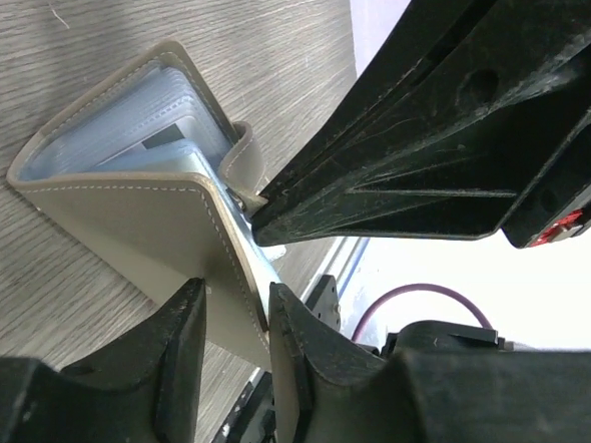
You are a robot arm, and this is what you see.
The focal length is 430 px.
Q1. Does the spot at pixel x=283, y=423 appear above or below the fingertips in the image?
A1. The spot at pixel x=283, y=423 appears below the fingertips in the image.

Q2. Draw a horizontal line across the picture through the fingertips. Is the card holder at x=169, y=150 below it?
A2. No.

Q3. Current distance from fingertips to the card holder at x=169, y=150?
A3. From the fingertips, the distance to the card holder comes to 2.0 inches.

